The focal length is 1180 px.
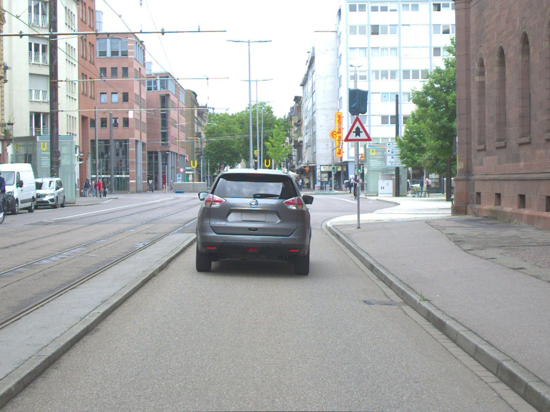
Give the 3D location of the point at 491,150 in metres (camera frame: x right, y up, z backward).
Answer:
(6.86, 1.74, -37.23)

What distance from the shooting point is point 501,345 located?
9940 mm

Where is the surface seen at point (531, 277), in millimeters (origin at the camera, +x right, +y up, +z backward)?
(3395, -940, -15603)

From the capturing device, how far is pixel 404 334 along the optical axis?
11.3 meters

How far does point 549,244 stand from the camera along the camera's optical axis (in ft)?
71.8

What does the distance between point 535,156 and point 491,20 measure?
294 inches

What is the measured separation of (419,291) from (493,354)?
516 cm

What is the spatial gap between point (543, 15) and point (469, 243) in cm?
955

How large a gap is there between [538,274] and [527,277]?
0.39m

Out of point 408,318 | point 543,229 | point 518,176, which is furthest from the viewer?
point 518,176

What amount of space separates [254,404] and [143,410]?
0.76m

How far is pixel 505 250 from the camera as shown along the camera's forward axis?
2058 centimetres

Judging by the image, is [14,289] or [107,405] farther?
[14,289]

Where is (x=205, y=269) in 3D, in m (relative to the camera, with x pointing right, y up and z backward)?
(-1.07, -0.96, -18.02)

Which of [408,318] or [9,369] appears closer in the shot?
[9,369]

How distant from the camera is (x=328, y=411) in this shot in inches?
293

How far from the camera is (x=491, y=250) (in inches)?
814

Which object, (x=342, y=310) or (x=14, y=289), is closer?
(x=342, y=310)

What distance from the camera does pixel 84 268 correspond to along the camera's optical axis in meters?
17.4

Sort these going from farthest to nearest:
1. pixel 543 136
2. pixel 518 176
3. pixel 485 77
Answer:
pixel 485 77, pixel 518 176, pixel 543 136

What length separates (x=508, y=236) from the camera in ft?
78.9

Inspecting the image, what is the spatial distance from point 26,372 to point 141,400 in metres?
0.95

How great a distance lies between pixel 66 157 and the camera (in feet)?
234
